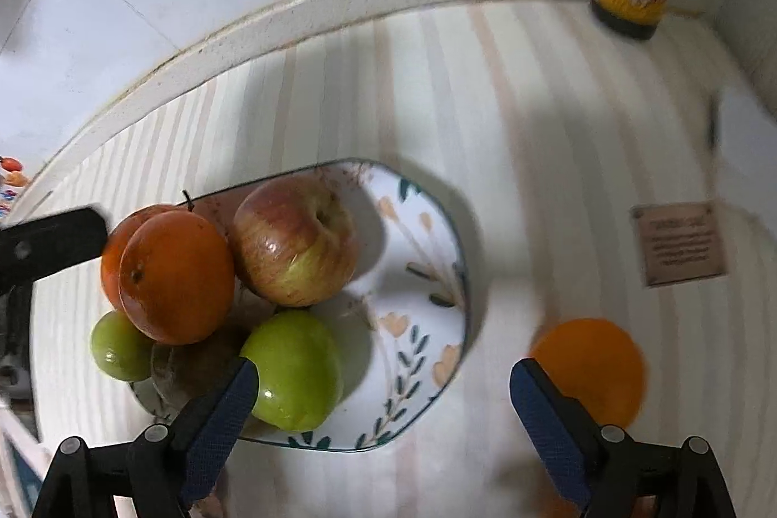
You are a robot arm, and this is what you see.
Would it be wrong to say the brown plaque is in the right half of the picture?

No

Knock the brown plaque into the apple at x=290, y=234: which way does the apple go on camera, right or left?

Left

